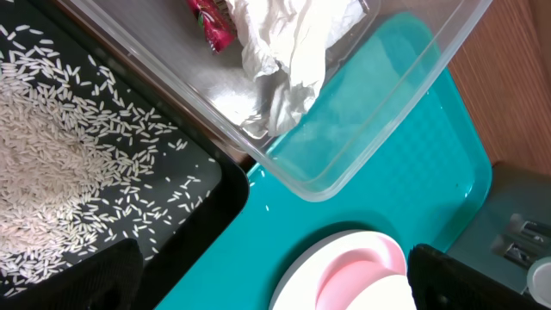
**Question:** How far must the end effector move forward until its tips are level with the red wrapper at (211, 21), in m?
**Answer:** 0.119 m or so.

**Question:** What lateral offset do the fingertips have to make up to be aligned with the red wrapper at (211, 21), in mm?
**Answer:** For the red wrapper at (211, 21): 39 mm to the left.

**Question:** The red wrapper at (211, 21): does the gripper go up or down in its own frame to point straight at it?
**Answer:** For pointing at the red wrapper at (211, 21), the required vertical shift in the tool frame is up.

